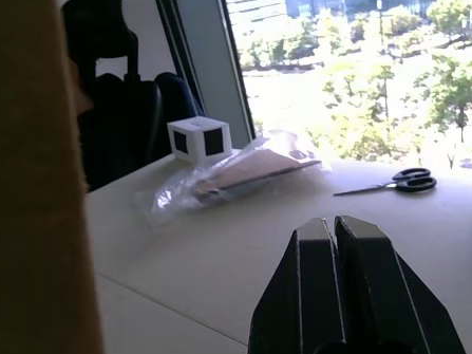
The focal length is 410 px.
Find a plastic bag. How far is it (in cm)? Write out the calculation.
Location: (281, 153)
Edge pixels: (152, 204), (311, 144)
Span in the image = √((311 - 152)² + (204 - 144)²) = 170 px
Real span ≈ 26.8 cm
Distance from the camera = focal length × real span / span in the image = 410 × 26.8 / 170 = 64.6 cm
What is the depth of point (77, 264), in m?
0.076
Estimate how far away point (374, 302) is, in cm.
6.5
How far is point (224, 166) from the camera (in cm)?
63.4
